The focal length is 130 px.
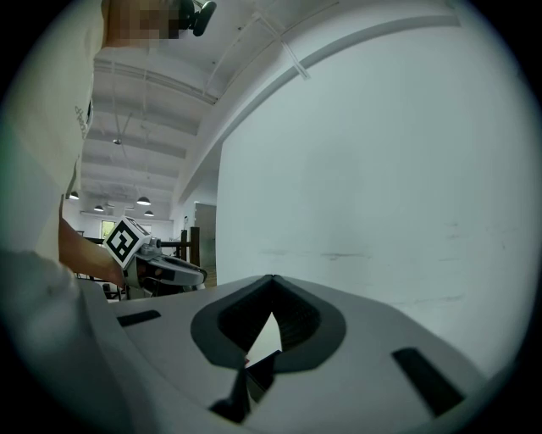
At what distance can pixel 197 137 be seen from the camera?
226.2cm

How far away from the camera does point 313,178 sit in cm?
46.3

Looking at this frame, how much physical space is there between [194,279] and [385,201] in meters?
0.497

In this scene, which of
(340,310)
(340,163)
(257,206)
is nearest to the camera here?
(340,310)

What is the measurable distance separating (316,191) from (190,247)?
207.2 cm

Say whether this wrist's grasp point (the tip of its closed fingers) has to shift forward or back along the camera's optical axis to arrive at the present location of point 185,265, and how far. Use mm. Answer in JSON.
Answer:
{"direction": "forward", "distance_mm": 127}

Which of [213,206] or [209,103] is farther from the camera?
[213,206]

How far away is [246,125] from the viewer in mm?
895

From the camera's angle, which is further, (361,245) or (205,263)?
(205,263)

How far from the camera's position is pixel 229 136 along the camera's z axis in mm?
1096

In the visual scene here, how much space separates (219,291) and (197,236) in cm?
216.7

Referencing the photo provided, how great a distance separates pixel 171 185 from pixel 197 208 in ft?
6.215

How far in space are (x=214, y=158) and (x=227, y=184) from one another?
2.602 feet

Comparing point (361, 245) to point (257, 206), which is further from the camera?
point (257, 206)

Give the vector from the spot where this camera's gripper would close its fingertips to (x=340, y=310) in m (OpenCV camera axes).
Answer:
(0.041, -0.006, -0.056)

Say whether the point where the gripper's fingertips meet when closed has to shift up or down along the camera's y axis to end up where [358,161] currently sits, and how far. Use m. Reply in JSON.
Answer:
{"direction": "up", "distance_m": 0.228}

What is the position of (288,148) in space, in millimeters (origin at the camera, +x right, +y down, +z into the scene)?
(80, -315, 563)

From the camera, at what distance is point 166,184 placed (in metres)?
4.265

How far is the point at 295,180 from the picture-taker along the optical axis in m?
0.523

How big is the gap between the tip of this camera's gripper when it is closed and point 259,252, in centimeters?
54.7

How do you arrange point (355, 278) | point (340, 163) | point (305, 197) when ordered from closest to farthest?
point (355, 278) < point (340, 163) < point (305, 197)

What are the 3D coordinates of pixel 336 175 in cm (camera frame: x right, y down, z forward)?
(22.4, -13.9, 40.3)

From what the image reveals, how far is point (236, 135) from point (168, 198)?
563.4 cm

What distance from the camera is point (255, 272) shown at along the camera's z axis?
644 millimetres

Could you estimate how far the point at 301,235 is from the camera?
0.478 m

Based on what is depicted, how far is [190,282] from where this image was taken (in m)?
0.191

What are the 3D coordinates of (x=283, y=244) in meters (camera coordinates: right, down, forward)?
(0.050, 0.124, 0.535)
